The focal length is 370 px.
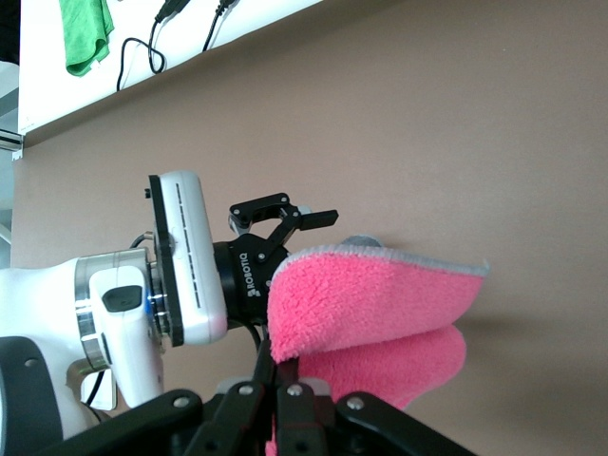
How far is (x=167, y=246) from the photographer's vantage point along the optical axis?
261 mm

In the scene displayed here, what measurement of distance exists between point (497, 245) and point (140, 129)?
0.703m

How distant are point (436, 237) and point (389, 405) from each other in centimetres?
38.0

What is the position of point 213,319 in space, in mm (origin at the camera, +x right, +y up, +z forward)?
(-63, -61, 250)

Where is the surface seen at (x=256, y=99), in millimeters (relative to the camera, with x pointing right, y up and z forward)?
(-85, 221, 622)

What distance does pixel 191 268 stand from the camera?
257 mm

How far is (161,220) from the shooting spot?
10.53 inches

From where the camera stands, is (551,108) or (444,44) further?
(444,44)

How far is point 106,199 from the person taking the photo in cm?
80.4

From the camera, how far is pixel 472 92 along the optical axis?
1.489 ft

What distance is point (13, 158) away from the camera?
103.3 centimetres

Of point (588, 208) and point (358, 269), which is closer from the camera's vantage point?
point (358, 269)

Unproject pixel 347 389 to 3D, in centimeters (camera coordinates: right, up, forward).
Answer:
(1.8, -7.3, 16.6)

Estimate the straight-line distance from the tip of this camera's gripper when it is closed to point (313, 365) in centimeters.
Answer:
1.4

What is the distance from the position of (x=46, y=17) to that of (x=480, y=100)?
1164 millimetres

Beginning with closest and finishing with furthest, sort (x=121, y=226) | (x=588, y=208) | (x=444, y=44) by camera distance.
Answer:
(x=588, y=208) → (x=444, y=44) → (x=121, y=226)

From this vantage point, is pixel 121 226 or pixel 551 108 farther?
pixel 121 226

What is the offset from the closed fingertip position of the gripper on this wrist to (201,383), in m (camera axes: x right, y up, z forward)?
(-0.169, -0.205, 0.466)

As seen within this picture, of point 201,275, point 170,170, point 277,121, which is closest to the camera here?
point 201,275

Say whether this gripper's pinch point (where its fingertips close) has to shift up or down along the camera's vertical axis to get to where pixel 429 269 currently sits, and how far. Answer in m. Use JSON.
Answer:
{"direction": "up", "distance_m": 0.042}

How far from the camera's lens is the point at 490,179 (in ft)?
1.431

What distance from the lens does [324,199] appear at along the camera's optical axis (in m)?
0.542

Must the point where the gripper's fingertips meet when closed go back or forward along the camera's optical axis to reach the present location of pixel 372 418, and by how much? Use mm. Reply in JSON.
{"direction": "back", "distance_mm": 62}

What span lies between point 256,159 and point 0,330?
42.9 centimetres

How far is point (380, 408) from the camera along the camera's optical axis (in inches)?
4.20

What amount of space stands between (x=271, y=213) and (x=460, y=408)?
1.067 ft

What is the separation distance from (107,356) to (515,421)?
417mm
